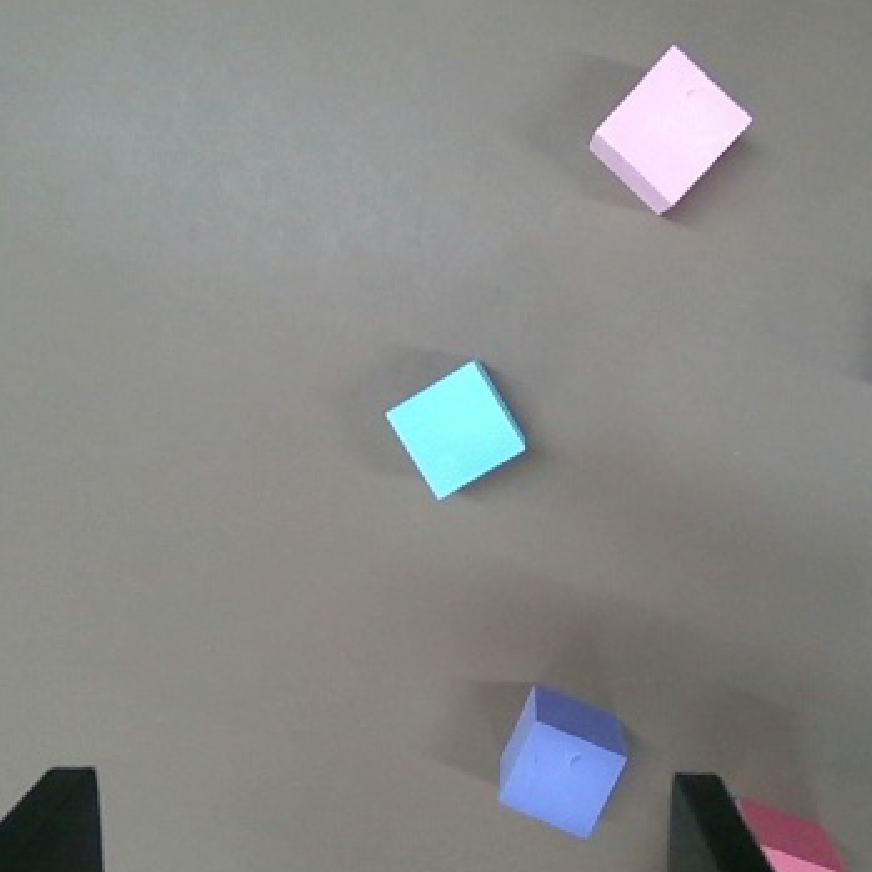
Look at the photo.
Side to side, the width of the light blue block at column 455, row 428 is about 2.4 inches.
In reality, the purple cube at column 563, row 763 is 2.7 inches wide.
